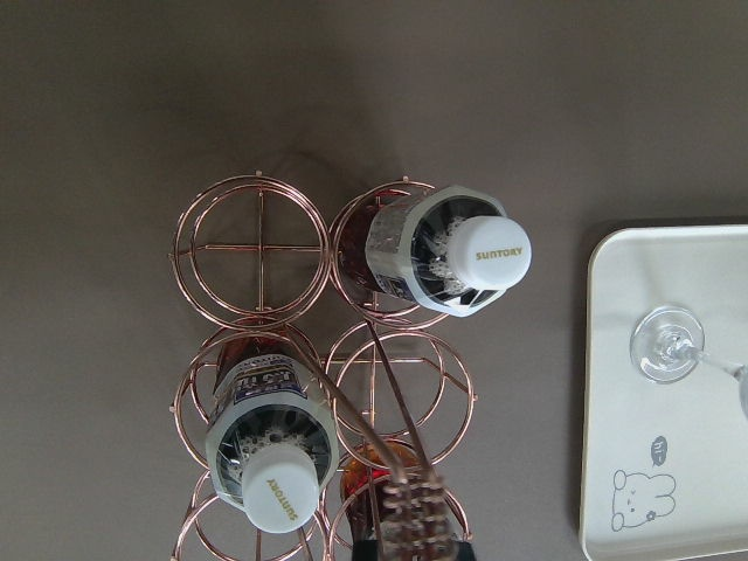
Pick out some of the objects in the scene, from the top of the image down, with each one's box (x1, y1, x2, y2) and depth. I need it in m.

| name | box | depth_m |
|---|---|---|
| copper wire bottle rack | [171, 172, 477, 561] | 0.447 |
| plastic bottle | [341, 186, 532, 317] | 0.222 |
| white tray | [580, 226, 748, 561] | 0.493 |
| clear wine glass | [630, 305, 748, 417] | 0.472 |
| plastic bottle | [206, 335, 339, 533] | 0.225 |

